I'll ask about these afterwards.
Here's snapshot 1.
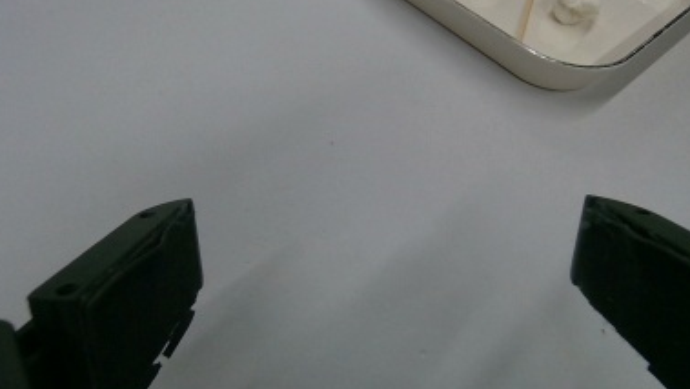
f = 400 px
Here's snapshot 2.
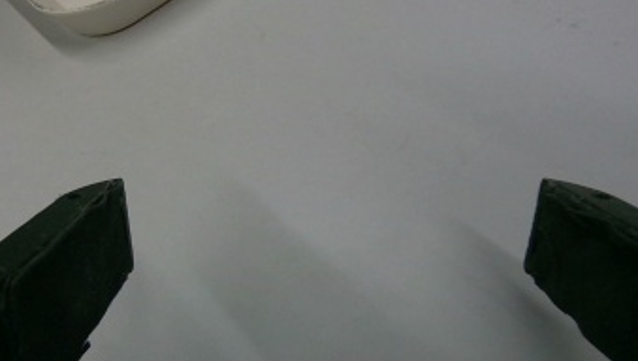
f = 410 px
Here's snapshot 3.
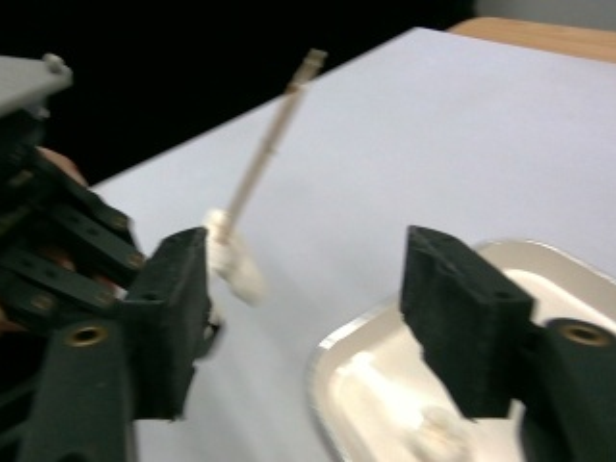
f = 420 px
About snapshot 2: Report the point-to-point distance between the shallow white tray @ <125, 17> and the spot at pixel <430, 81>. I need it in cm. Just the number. 13.2
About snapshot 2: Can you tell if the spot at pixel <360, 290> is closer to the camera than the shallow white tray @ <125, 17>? Yes.
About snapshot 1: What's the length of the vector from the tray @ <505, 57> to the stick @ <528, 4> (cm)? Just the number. 5.9
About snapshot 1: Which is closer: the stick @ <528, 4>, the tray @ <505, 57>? tray
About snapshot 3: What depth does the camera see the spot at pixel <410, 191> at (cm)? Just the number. 31.9
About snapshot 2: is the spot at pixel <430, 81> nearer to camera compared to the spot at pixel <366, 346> No.
